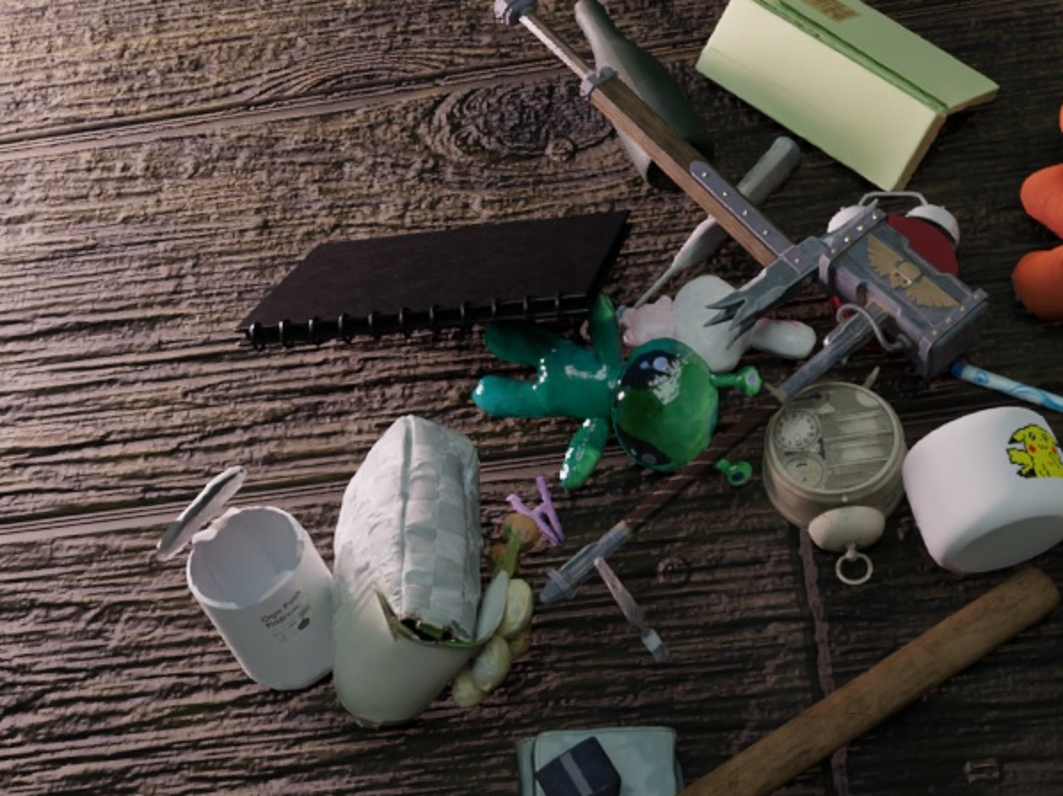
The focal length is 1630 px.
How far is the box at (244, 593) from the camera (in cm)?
97.6
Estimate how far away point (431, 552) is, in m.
0.929
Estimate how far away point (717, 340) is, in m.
1.062
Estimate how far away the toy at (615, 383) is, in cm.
105.2
